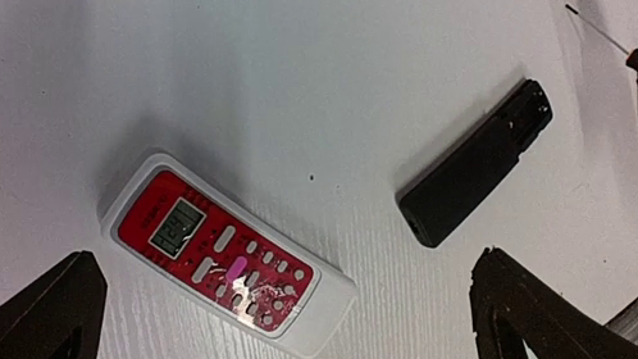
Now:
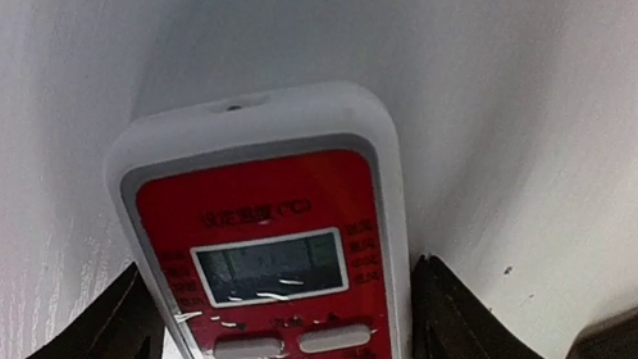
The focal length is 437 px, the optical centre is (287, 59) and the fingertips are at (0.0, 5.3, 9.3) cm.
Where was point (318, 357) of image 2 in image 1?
[228, 252]
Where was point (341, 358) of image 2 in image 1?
[238, 246]
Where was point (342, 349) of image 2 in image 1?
[231, 241]
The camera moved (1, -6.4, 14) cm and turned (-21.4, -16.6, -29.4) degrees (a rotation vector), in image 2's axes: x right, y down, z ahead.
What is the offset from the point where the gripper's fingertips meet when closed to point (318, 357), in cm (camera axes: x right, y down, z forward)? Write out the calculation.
Same point in image 1: (228, 252)
Lens distortion: too large to triangulate
Estimated depth ≈ 7.8 cm
Right of the camera ≈ 0.7 cm
Down from the camera ≈ 6.3 cm
From the fingertips = (right, down, depth) - fingertips = (0.7, 6.3, 7.8) - (0.0, 5.3, 9.3) = (0.7, 1.0, -1.5) cm
If I closed now, would that point be between the fingertips? yes
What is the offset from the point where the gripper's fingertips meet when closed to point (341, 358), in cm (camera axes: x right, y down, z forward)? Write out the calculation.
Same point in image 1: (238, 246)
Lens distortion: too large to triangulate
Estimated depth ≈ 7.8 cm
Right of the camera ≈ 1.2 cm
Down from the camera ≈ 6.4 cm
From the fingertips = (right, down, depth) - fingertips = (1.2, 6.4, 7.8) - (0.0, 5.3, 9.3) = (1.2, 1.1, -1.5) cm
If I closed now, would that point be between the fingertips? yes
